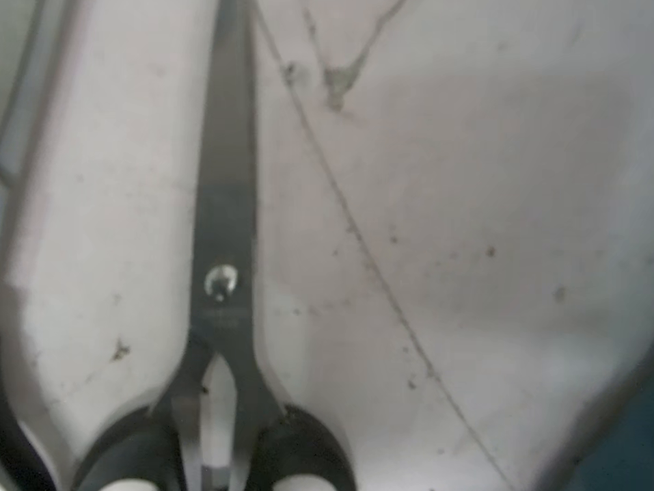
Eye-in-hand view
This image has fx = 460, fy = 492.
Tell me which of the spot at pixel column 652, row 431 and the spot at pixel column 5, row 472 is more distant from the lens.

spot at pixel column 652, row 431

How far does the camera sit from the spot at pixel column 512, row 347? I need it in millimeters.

95

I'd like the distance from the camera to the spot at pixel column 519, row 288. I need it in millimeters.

89

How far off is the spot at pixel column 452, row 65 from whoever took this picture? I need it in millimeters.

69

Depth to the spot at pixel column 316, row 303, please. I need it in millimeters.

79

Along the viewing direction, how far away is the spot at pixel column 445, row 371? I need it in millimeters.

94

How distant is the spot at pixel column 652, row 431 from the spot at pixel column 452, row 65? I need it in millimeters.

69

